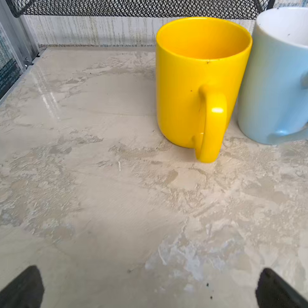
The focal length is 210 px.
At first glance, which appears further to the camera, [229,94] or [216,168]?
[216,168]

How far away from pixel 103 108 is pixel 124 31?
199mm

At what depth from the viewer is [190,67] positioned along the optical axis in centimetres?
15.9

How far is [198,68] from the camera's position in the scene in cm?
15.7

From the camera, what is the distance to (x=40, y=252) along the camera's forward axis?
0.557ft

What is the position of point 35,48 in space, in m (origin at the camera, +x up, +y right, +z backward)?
(0.196, -0.236, -0.429)

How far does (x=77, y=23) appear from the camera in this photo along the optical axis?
0.399 m

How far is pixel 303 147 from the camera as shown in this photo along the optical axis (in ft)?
0.748

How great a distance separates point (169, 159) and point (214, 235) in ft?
0.275

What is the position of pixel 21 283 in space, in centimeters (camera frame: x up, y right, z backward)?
(-4.5, -4.9, -7.8)

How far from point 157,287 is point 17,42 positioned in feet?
1.525

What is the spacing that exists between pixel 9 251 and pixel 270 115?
0.252 meters

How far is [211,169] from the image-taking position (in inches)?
8.42

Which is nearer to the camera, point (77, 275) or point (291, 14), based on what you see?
point (77, 275)

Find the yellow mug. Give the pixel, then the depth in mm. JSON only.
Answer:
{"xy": [200, 81], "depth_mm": 163}

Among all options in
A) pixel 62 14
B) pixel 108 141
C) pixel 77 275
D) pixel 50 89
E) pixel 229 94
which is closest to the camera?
pixel 77 275

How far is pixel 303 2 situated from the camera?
365 millimetres

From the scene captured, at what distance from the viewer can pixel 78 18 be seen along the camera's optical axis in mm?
392
